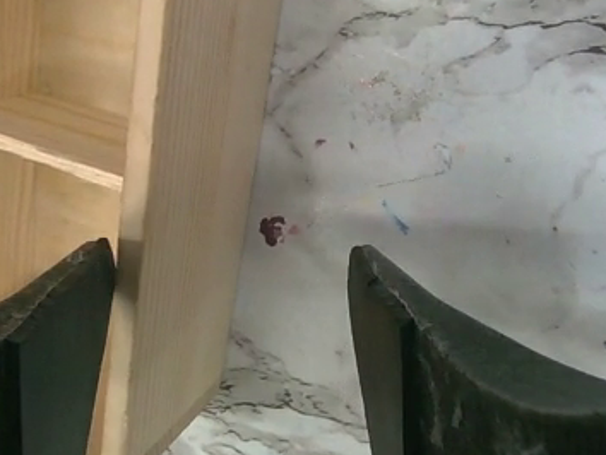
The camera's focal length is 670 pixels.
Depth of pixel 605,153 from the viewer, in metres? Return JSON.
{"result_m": 0.15}

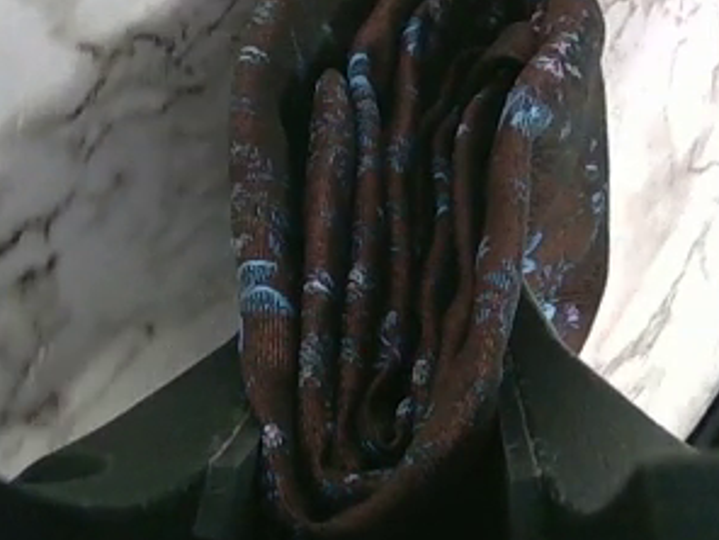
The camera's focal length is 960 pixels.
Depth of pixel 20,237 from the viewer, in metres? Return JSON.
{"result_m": 0.14}

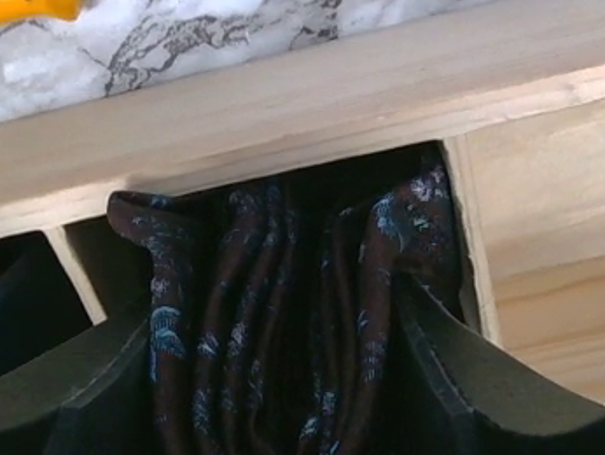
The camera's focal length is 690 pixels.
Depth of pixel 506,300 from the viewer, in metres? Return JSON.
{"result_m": 0.19}

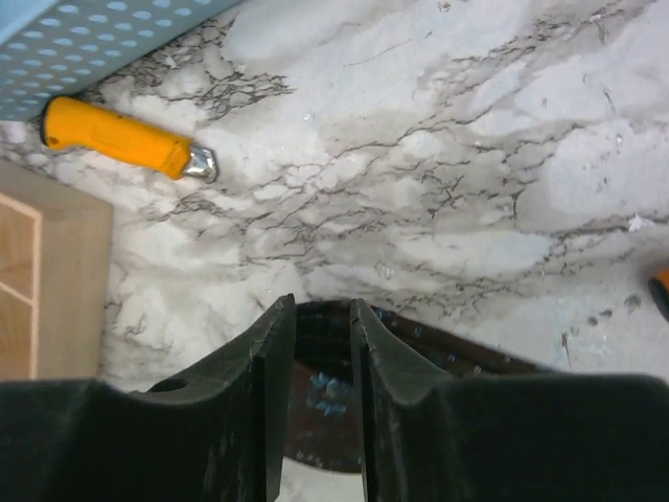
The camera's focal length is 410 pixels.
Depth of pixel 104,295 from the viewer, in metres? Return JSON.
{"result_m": 0.33}

